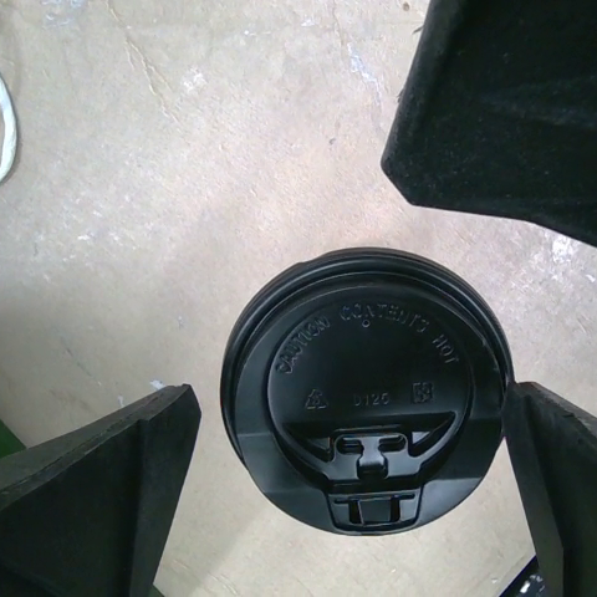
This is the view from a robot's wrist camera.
Q1. What would you say the width of the black lid is?
A. 1.5 inches
B. 13.8 inches
C. 3.2 inches
D. 6.6 inches
A1. C.

